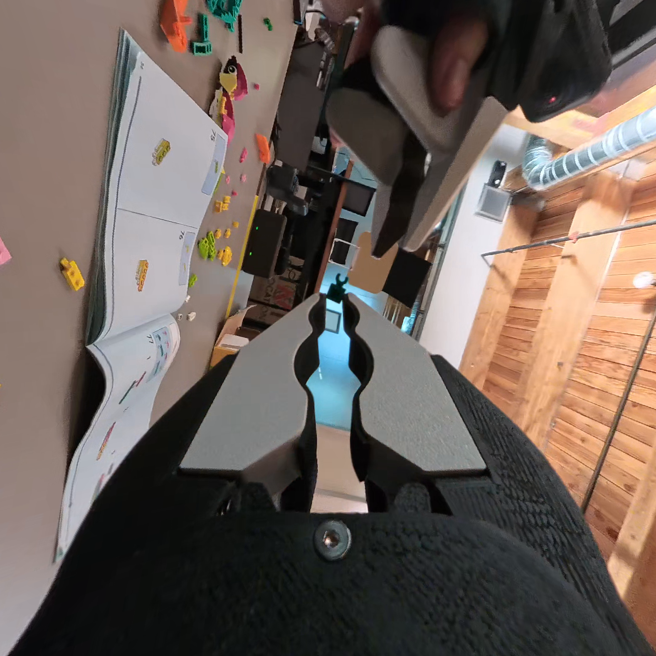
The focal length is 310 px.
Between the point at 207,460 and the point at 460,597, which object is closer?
the point at 460,597

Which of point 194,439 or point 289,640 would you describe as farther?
point 194,439

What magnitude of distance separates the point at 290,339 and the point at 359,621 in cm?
7.2

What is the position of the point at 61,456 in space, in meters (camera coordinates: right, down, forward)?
(-0.193, 0.093, 0.231)

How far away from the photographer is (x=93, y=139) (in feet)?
0.595

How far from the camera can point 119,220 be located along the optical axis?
217 millimetres

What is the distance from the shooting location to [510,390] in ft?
12.154

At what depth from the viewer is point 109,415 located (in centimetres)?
26.6

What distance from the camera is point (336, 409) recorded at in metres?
4.388

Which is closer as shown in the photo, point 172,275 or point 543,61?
point 543,61

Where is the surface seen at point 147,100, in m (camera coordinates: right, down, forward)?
(-0.119, -0.150, 0.206)

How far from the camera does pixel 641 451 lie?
222.1cm

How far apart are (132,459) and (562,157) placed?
3.613 metres

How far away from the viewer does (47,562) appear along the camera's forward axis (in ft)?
0.821

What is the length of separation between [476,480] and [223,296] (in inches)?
21.06

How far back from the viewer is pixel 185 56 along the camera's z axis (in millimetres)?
246

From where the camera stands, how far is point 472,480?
0.063 metres

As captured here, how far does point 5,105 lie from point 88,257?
0.088 meters

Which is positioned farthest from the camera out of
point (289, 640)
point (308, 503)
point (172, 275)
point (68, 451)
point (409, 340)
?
point (308, 503)

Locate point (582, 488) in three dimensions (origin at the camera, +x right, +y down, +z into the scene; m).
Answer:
(2.147, 1.350, 2.581)

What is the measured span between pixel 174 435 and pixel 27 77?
17.8 cm

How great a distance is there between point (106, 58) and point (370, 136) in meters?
0.157

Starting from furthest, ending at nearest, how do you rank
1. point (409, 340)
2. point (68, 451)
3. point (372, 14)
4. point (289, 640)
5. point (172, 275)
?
point (172, 275), point (68, 451), point (372, 14), point (409, 340), point (289, 640)
